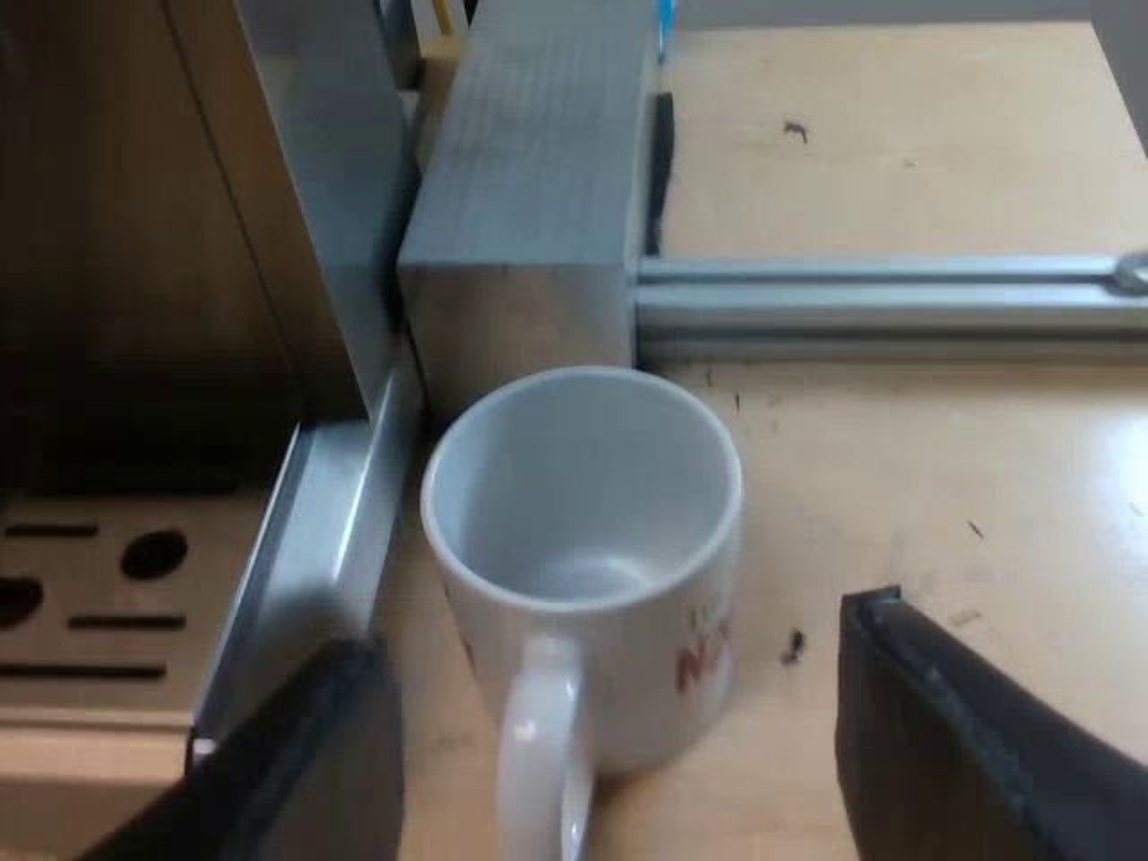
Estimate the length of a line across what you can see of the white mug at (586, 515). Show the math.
Real size ~ 11.8 cm
Edge pixels: (552, 372), (647, 765)
Size in pixels = sqrt((647 - 552)**2 + (765 - 372)**2) = 404 px
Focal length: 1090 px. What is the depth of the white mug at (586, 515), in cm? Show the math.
Depth = focal length * real size / size in pixels = 1090 * 11.8 / 404 = 31.8 cm
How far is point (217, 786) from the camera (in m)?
0.084
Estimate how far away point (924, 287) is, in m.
0.412
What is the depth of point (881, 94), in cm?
55.8
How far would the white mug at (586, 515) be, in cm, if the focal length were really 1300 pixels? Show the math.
Depth = focal length * real size / size in pixels = 1300 * 11.8 / 404 = 38.0 cm
